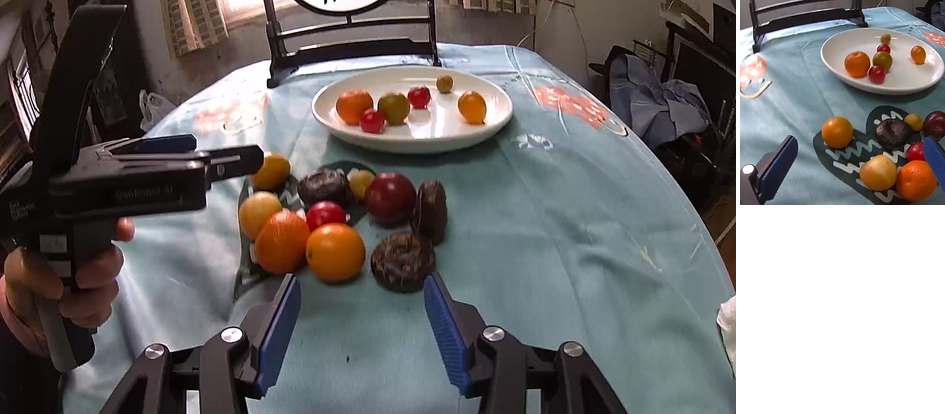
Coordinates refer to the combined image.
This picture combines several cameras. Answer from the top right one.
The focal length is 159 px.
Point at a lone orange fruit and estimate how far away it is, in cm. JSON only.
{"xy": [836, 132], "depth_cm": 17.7}
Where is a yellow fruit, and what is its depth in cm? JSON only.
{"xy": [878, 176], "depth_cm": 13.6}
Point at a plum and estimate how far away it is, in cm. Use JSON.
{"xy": [936, 125], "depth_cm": 18.6}
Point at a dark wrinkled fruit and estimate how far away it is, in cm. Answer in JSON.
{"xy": [894, 134], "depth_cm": 18.5}
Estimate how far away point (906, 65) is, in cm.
33.1
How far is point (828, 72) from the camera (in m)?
0.304
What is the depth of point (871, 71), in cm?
26.7
